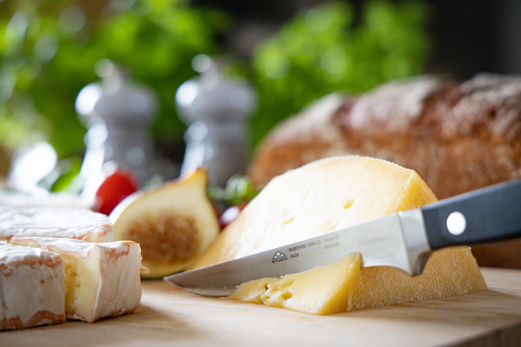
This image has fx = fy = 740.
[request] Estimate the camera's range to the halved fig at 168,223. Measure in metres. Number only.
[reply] 0.383
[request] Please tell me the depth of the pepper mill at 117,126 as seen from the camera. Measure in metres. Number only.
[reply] 0.588
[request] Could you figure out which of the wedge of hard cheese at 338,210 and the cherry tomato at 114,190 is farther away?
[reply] cherry tomato
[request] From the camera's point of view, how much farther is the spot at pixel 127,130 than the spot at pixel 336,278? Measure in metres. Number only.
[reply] 0.298
